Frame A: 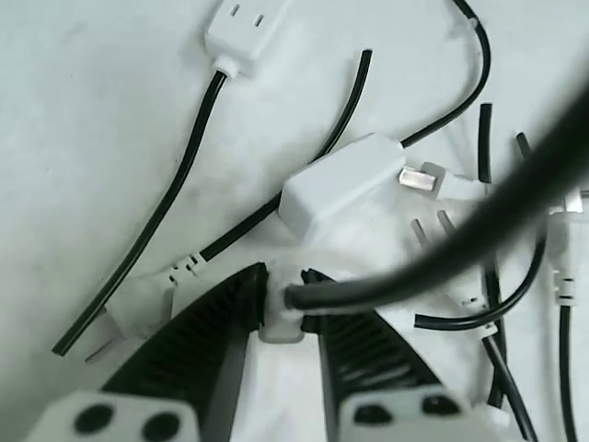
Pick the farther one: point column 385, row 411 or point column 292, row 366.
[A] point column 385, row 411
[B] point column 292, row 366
B

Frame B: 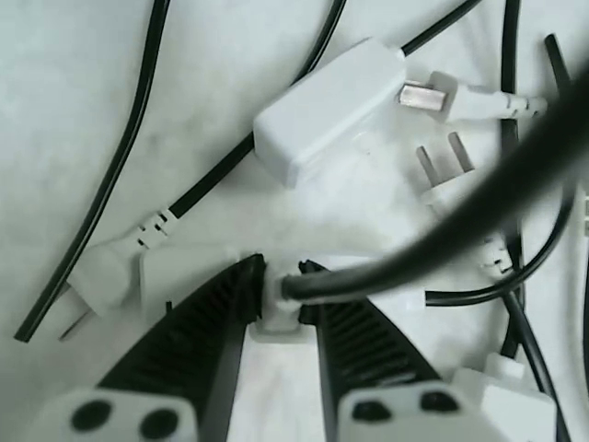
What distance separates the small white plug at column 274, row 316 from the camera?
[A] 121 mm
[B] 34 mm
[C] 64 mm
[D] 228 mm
A

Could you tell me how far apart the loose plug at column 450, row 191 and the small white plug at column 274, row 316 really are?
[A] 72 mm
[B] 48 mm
A

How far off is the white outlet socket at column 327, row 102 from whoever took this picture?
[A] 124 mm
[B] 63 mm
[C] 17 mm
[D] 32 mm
A

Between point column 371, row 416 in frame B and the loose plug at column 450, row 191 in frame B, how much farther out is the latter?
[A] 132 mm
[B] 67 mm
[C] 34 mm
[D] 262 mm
B

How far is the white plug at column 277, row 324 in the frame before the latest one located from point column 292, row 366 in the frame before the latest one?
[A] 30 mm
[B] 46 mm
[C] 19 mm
B

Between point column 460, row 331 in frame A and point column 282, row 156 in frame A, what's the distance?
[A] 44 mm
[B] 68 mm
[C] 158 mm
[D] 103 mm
D

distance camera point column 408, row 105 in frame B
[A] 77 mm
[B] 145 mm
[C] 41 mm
B

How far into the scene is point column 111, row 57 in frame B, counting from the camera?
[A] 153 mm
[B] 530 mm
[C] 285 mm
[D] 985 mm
A

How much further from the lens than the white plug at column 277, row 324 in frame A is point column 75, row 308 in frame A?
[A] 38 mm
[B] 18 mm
A

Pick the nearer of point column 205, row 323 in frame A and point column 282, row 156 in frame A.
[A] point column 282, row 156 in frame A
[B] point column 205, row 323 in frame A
B

